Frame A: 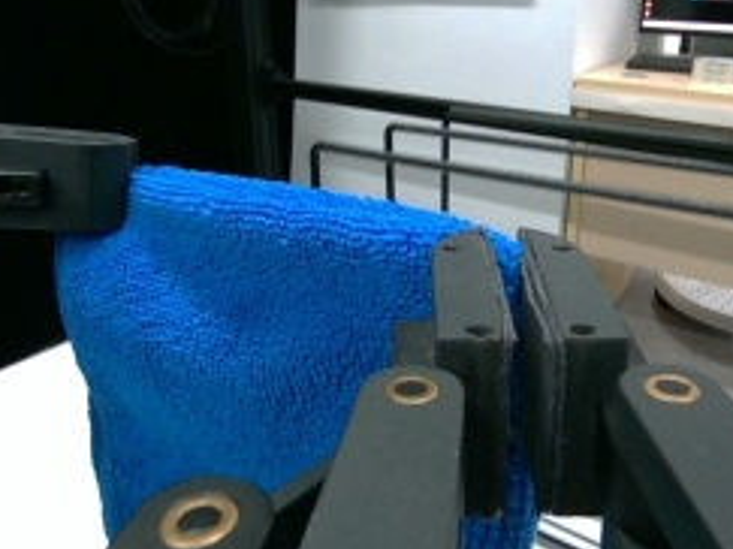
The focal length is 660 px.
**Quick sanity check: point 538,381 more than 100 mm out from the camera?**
No

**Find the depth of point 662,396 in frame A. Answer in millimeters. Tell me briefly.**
Looks like 66 mm.

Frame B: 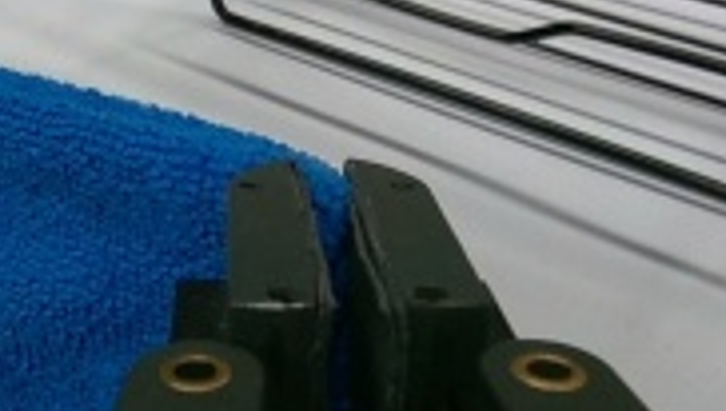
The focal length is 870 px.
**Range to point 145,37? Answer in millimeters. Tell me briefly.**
Its depth is about 309 mm.

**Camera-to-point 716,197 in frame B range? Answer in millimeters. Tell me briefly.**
Point 716,197 in frame B sits about 242 mm away.

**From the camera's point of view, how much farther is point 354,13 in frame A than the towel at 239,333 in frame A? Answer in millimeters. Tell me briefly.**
It's 1519 mm deeper.

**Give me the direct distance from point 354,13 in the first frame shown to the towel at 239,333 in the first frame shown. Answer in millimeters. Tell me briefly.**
My estimate is 1670 mm.

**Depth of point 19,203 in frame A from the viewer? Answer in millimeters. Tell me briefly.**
I'd say 177 mm.

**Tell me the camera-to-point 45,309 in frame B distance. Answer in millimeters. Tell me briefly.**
I'd say 133 mm.

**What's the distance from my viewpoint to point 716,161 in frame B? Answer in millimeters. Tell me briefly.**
Depth: 251 mm.

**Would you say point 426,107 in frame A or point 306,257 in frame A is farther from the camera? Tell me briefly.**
Point 426,107 in frame A, I'd say.

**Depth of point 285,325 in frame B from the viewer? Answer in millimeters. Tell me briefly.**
Approximately 74 mm.

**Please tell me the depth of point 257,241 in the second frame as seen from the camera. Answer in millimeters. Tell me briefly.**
It's 84 mm away.

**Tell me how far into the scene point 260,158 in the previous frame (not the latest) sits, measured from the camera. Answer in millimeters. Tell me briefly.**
It's 1663 mm away.

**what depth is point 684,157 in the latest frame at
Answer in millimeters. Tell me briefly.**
The depth is 252 mm.

